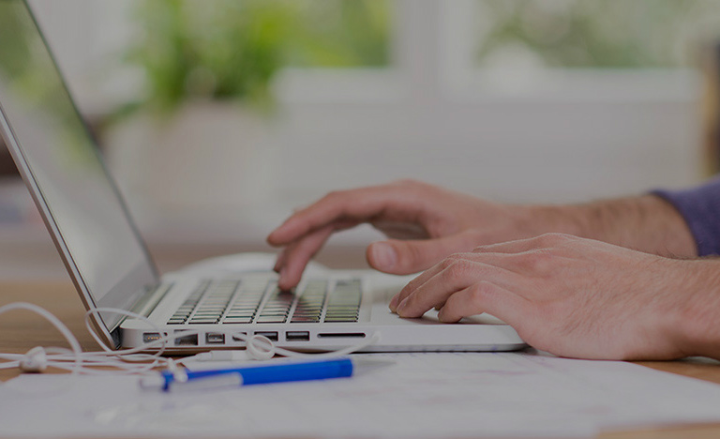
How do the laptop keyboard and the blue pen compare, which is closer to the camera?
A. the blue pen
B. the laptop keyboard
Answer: A
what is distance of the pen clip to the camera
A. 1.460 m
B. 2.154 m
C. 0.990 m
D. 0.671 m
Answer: D
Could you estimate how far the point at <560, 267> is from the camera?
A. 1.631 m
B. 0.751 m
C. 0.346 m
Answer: B
